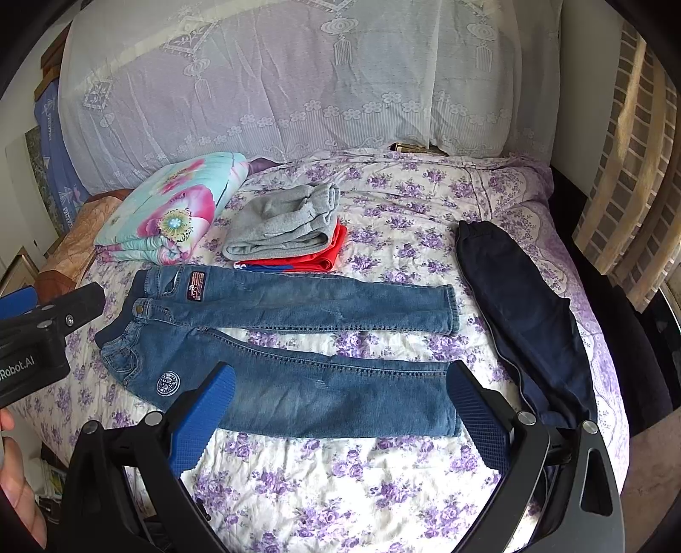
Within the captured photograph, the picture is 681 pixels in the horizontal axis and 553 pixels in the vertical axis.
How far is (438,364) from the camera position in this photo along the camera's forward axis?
1.200 feet

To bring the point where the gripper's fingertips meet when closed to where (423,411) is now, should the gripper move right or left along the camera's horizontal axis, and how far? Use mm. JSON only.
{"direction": "right", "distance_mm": 111}

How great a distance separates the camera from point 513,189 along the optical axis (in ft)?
1.873

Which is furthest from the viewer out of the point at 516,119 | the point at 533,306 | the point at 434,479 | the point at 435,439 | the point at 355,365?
the point at 516,119

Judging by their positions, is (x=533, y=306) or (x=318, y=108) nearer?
(x=533, y=306)

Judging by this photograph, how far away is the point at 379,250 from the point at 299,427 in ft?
1.270

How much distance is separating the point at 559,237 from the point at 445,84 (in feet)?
1.655

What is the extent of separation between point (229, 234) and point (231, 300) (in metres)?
0.135

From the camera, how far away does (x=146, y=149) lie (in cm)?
66.3

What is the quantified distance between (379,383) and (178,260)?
52.6 centimetres

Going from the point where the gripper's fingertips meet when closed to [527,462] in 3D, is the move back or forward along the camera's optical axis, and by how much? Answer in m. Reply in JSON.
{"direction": "back", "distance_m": 0.082}

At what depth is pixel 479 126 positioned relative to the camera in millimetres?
557

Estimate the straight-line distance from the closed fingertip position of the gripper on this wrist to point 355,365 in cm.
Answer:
26.5

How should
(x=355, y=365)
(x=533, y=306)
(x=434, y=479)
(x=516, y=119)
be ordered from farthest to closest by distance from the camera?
(x=516, y=119)
(x=533, y=306)
(x=355, y=365)
(x=434, y=479)

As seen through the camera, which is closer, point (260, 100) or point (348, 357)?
point (348, 357)

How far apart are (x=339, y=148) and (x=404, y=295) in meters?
0.493

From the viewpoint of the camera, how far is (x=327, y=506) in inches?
9.68

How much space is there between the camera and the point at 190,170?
64.5 cm

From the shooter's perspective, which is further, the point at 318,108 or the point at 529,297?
the point at 318,108

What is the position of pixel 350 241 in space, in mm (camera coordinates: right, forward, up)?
(19, 583, 109)

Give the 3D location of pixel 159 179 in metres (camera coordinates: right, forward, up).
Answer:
(-0.601, 0.655, 0.365)

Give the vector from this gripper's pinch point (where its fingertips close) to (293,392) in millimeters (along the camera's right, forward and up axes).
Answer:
(-70, 220, -110)

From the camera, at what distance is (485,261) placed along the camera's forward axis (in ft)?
1.706

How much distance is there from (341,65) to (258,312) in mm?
643

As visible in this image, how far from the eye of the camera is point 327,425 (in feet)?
1.033

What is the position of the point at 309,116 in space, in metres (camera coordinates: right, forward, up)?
(-0.093, 0.630, 0.498)

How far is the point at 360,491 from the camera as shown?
0.264 meters
